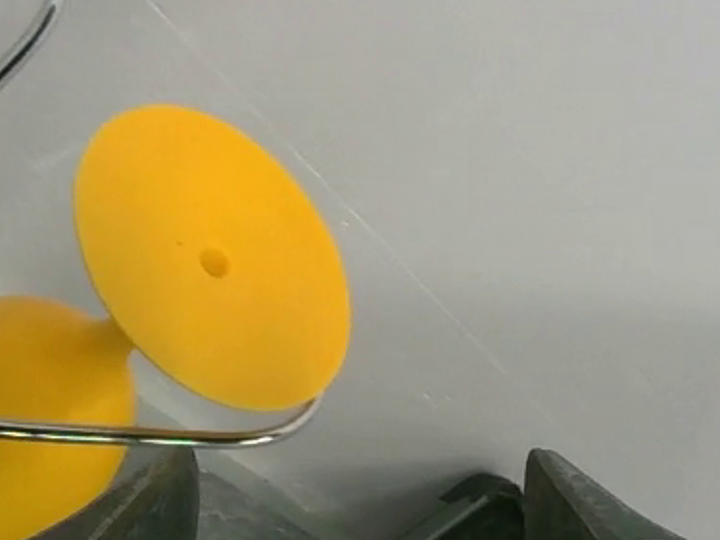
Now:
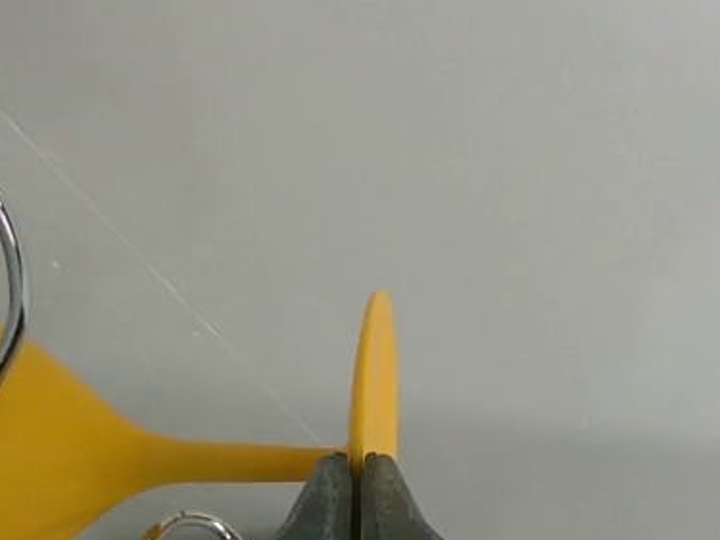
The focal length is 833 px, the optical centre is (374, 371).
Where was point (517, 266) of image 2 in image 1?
[654, 110]
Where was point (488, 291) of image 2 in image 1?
[627, 145]
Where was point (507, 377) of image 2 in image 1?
[667, 254]
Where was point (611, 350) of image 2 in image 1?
out of view
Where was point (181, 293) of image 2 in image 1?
[323, 179]
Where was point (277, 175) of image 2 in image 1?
[392, 33]
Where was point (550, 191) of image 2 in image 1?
[674, 10]
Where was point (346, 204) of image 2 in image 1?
[463, 57]
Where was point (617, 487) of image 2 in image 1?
out of view
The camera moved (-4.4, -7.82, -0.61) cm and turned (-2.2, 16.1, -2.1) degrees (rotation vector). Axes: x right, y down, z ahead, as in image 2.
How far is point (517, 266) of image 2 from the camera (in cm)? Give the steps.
Same point in image 1: (654, 110)
Lens distortion: small
Corrected for the turn = (654, 110) rotated by (2.2, -16.1, 2.1) degrees = (421, 95)
Parallax in y = 95 - 266 = -171 px
Pixels from centre = 95 - 371 = -276 px
Depth = (focal length * move down - pixels from centre * move ahead) / parallax = (833 * (-7.82) - (-276) * (-0.61)) / (-171) = (-6514.06 - 168.36) / (-171) = -6682.42 / (-171) = 39.1 cm
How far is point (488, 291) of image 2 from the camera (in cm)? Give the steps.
Same point in image 1: (627, 145)
Lens distortion: small
Corrected for the turn = (627, 145) rotated by (2.2, -16.1, 2.1) degrees = (395, 126)
Parallax in y = 126 - 291 = -165 px
Pixels from centre = 126 - 371 = -245 px
Depth = (focal length * move down - pixels from centre * move ahead) / parallax = (833 * (-7.82) - (-245) * (-0.61)) / (-165) = (-6514.06 - 149.45) / (-165) = -6663.51 / (-165) = 40.4 cm
